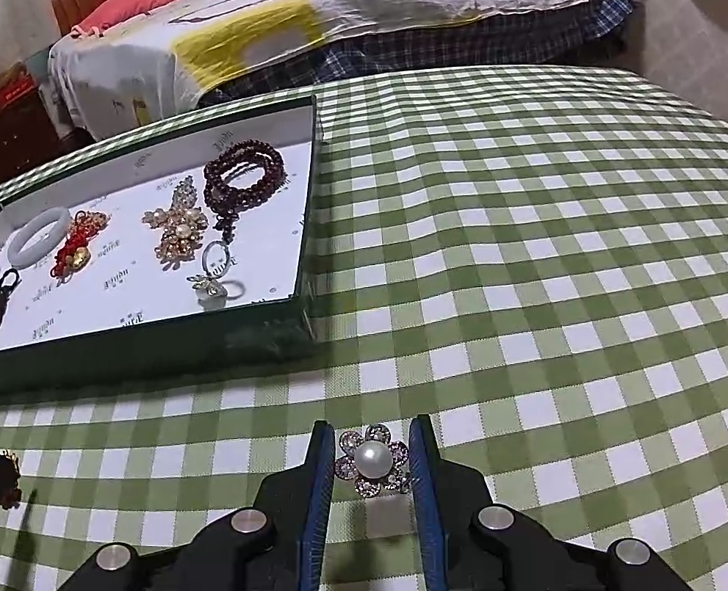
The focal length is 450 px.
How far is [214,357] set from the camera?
0.181m

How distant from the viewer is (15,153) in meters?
1.580

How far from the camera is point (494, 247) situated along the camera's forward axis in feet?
0.704

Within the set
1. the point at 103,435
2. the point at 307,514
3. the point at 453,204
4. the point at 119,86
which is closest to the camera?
the point at 307,514

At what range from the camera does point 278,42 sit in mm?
547

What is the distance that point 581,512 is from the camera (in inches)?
4.79

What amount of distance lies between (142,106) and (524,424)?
76.1cm

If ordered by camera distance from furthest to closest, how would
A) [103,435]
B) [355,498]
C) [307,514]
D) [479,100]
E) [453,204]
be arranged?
[479,100] → [453,204] → [103,435] → [355,498] → [307,514]

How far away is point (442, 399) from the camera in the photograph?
16.2 centimetres

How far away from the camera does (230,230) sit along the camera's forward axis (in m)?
0.254

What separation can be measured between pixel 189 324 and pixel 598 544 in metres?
0.164

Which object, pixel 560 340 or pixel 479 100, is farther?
pixel 479 100

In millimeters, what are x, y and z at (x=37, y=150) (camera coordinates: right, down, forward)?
(-1558, -721, 1656)

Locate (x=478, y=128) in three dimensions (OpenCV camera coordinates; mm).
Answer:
(83, -124, 309)

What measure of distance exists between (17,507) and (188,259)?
16.6 centimetres

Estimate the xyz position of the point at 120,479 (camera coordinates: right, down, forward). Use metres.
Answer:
(-0.101, 0.074, 0.155)

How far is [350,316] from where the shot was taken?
0.198 metres

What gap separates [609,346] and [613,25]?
4.311ft

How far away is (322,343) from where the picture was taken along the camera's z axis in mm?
190

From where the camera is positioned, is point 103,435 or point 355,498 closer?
point 355,498

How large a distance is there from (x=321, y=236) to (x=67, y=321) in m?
0.162

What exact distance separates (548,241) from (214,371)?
17.1cm

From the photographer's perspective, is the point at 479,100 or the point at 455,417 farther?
the point at 479,100
